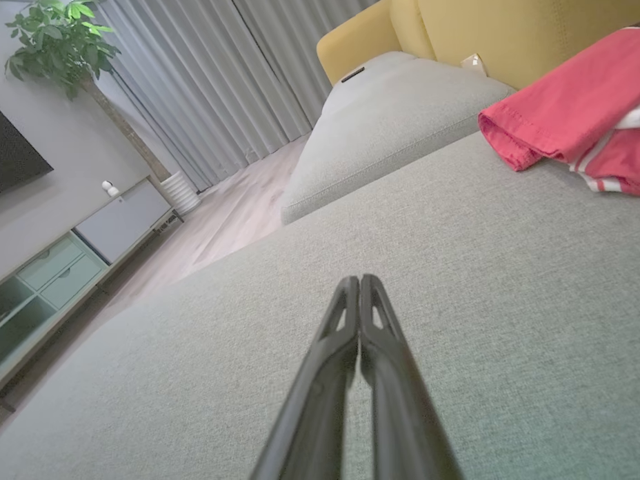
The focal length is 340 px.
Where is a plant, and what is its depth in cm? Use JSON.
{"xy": [63, 54], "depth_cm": 259.5}
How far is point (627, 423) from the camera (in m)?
0.13
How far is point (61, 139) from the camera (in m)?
2.67
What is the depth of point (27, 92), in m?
2.52
